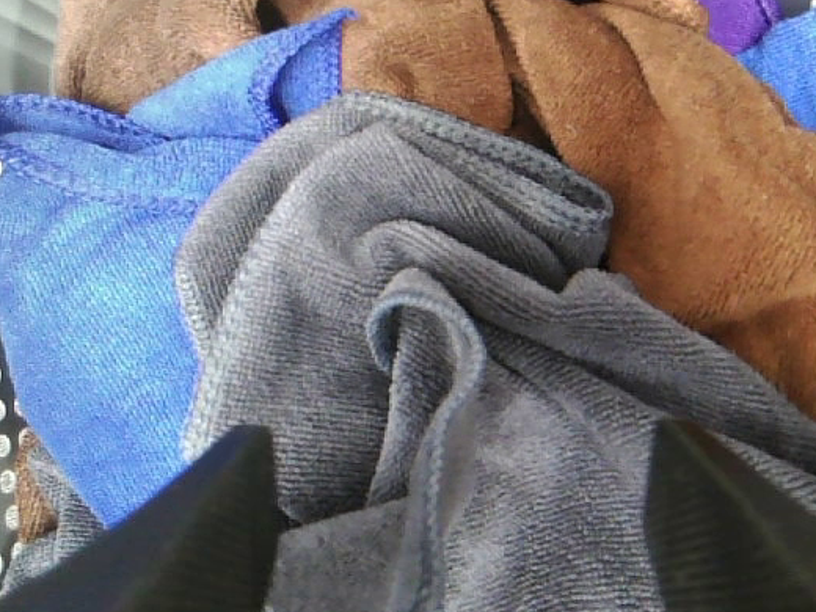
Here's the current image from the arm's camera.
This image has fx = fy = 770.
Input: Is advancing the gripper 19 cm too little to take its fingertips up to the blue cloth @ 87,215?
a: Yes
b: No
Output: b
Input: On the screen, to get to the blue cloth @ 87,215, which vertical direction does the dark grey towel @ 466,402 need to take?
a: up
b: down
Output: a
Input: Seen from the camera, does the dark grey towel @ 466,402 have to move closer or farther to get over to the blue cloth @ 87,215?
a: farther
b: closer
Output: a
Input: On screen, must the brown cloth @ 797,247 move down or up to reach the dark grey towel @ 466,402?
a: down
b: up
Output: a
Input: Do the jaws appear to the left of the brown cloth @ 797,247?
a: No
b: Yes
Output: b
